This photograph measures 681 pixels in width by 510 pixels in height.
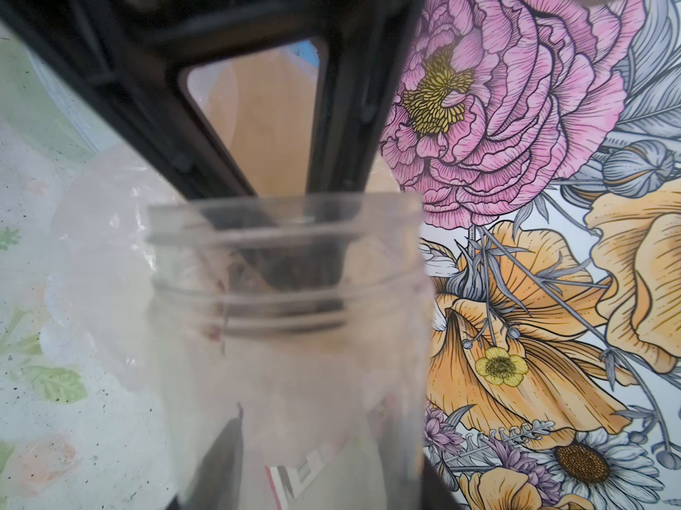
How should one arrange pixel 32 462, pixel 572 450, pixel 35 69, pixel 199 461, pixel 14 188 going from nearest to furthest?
pixel 199 461 → pixel 32 462 → pixel 14 188 → pixel 35 69 → pixel 572 450

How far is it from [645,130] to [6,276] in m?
0.643

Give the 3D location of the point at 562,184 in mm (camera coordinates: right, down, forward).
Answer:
(257, -76, 370)

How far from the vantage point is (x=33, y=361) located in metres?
0.236

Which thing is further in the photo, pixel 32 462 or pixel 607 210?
pixel 607 210

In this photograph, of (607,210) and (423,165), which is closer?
(607,210)

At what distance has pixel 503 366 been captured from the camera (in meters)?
0.449

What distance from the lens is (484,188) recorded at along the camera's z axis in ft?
1.350

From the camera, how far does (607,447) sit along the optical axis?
40.3 centimetres

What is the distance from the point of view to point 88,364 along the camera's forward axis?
26.5cm

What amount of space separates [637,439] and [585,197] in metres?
0.286

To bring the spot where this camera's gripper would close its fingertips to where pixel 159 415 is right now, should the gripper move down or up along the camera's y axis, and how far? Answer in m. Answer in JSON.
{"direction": "down", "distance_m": 0.118}

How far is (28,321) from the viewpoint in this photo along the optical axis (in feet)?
0.791

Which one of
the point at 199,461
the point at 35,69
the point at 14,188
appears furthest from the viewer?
the point at 35,69

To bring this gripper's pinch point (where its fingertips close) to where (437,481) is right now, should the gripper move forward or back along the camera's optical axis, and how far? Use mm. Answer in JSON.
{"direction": "back", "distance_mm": 17}

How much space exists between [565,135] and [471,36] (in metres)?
0.158

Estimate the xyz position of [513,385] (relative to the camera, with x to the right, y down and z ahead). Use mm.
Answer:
(252, 182, 448)

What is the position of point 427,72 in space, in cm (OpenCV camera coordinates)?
(11.5, -23.2, 41.6)

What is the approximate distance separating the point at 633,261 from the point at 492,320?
0.521ft

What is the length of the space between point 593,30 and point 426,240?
26.6 centimetres

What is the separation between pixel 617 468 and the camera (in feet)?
1.319

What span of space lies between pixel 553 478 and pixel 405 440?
532 millimetres

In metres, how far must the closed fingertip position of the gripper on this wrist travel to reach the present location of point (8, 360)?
0.322

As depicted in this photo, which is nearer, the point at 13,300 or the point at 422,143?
the point at 13,300

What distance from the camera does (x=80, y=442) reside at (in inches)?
9.63

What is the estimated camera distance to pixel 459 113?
1.335ft

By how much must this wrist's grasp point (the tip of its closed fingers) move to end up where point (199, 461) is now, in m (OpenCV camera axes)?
(-0.058, 0.039, 0.035)
